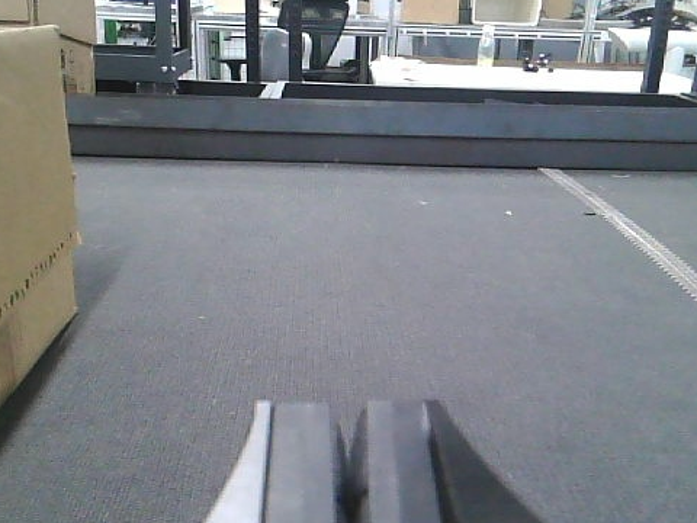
Q1. Is the surface at 63,359 less than 30 cm out from the lens?
[A] Yes
[B] No
A1. [B] No

Q2. Give an estimate of the distance between the surface at 564,340 and the surface at 527,185.
[A] 26.2 cm
[B] 16.9 cm
[C] 40.8 cm
A2. [C] 40.8 cm

Q3. Camera-to-surface at 225,366 range?
[A] 45.0 cm
[B] 22.3 cm
A3. [A] 45.0 cm

Q4. I want to know how far the surface at 564,340 is from the camera.
[A] 98.1 cm
[B] 49.9 cm
A4. [B] 49.9 cm

Q5. Work out how much farther the surface at 201,406 lies from the camera than the surface at 418,464 does.
[A] 31.3 cm
[B] 86.6 cm
[C] 52.1 cm
[D] 143.9 cm
A5. [A] 31.3 cm

Q6. Let me check the distance from the surface at 418,464 to the surface at 201,406.
[A] 21.2 cm
[B] 13.6 cm
[C] 33.2 cm
A6. [C] 33.2 cm

Q7. From the camera, how far is the surface at 545,378?
[A] 27.1 cm
[B] 45.1 cm
[C] 125.1 cm
[D] 75.1 cm
A7. [B] 45.1 cm

Q8. Please report the distance between the lens and the surface at 527,185.
[A] 22.7 cm
[B] 44.5 cm
[C] 171.2 cm
[D] 87.3 cm
A8. [D] 87.3 cm

